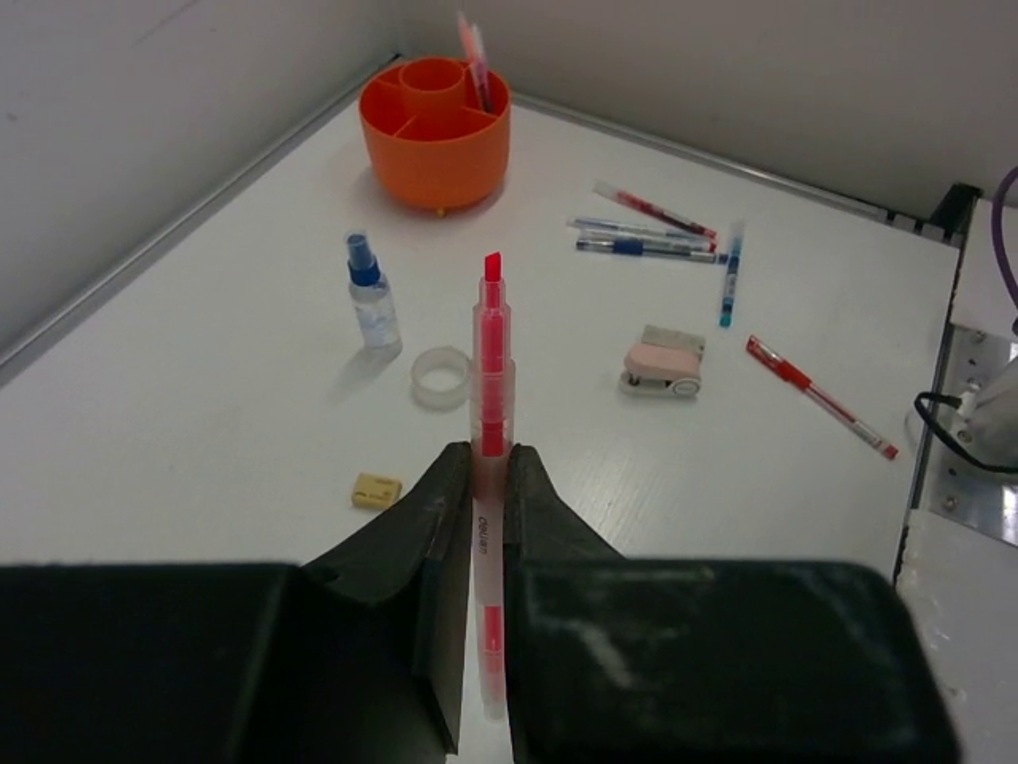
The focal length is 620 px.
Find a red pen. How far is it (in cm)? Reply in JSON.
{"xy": [783, 366], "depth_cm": 52.9}
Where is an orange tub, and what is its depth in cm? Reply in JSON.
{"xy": [436, 147], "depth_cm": 56.4}
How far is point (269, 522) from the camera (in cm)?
45.5
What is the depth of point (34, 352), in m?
0.559
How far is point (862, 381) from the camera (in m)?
0.528
